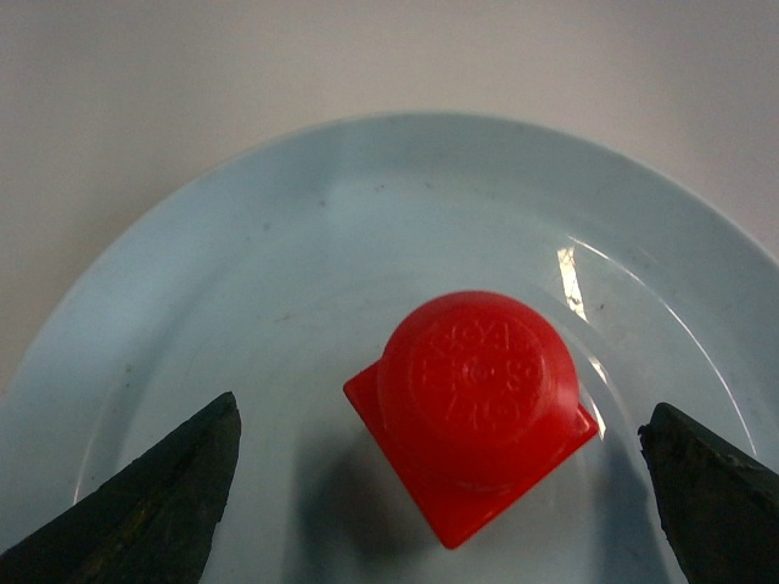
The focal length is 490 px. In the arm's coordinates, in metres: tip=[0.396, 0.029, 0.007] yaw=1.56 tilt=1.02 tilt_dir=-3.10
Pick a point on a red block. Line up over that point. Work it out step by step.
Red block: pixel (475, 408)
Spot straight below the gripper: (440, 411)
Error right in the picture ≈ 0.005 m
Error up in the picture ≈ -0.008 m
Picture right, in the arm's axes = (cos(yaw), sin(yaw)) = (cos(1.56), sin(1.56)) = (0.011, 1.000)
Picture up, in the arm's axes = (-sin(yaw), cos(yaw)) = (-1.000, 0.011)
Move = error right × picture right + error up × picture up = 0.005 × (0.011, 1.000) + (-0.008) × (-1.000, 0.011) = (0.008, 0.005) m
New position = tip + move = (0.396, 0.029) + (0.008, 0.005) = (0.404, 0.034) m
Length of the move = √(0.008² + 0.005²) = 0.009 m
Lined up before the move (within 0.02 m)? 0.009 < 0.02, so yes
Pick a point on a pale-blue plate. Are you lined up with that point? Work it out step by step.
Pale-blue plate: pixel (242, 269)
Spot straight below the gripper: (440, 411)
Error right in the picture ≈ -0.052 m
Error up in the picture ≈ 0.040 m
Picture right, in the arm's axes = (cos(yaw), sin(yaw)) = (cos(1.56), sin(1.56)) = (0.011, 1.000)
Picture up, in the arm's axes = (-sin(yaw), cos(yaw)) = (-1.000, 0.011)
Move = error right × picture right + error up × picture up = -0.052 × (0.011, 1.000) + 0.040 × (-1.000, 0.011) = (-0.041, -0.052) m
New position = tip + move = (0.396, 0.029) + (-0.041, -0.052) = (0.355, -0.023) m
Length of the move = √((-0.041)² + (-0.052)²) = 0.066 m
Lined up (within 0.02 m)? 0.066 ≥ 0.02, so no
